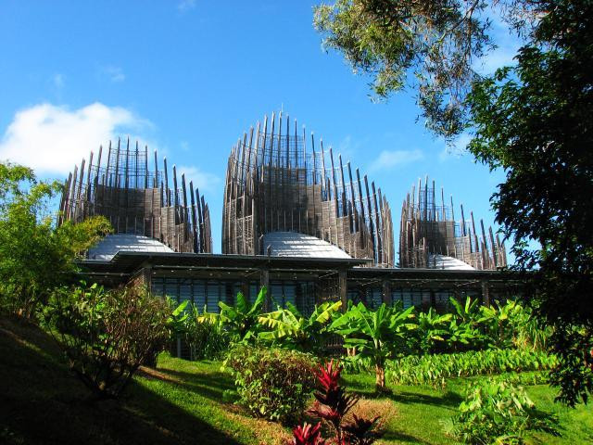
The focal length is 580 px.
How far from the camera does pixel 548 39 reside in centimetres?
771

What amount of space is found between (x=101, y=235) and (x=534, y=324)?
20.3 m

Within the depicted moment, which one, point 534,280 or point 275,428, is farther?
point 275,428

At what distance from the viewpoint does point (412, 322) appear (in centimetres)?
2112

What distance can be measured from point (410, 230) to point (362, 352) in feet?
70.7

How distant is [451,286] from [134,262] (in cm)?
1755

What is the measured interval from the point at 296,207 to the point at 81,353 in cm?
2458

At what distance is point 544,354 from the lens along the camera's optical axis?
1861 centimetres

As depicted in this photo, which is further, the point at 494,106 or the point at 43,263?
the point at 43,263

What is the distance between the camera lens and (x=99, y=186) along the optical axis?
3059cm

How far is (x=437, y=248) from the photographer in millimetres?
37469

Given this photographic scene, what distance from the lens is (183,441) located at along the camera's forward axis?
8453mm

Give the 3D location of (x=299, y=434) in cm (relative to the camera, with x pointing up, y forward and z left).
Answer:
(-155, 426, -2)

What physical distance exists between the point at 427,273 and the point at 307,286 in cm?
580

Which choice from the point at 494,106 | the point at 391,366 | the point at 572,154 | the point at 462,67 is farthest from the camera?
the point at 391,366

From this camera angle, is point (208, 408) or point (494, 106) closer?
point (494, 106)

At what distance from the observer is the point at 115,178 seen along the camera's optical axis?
31.4 metres

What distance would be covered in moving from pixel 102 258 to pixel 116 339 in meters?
20.2

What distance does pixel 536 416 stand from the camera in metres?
9.41

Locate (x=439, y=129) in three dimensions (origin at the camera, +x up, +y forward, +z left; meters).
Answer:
(1.96, 12.30, -3.02)

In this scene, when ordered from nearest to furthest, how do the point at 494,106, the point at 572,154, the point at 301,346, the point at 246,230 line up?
1. the point at 572,154
2. the point at 494,106
3. the point at 301,346
4. the point at 246,230

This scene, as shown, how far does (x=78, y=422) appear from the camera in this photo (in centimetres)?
773

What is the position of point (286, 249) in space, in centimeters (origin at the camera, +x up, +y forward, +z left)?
(-145, 3105, 52)
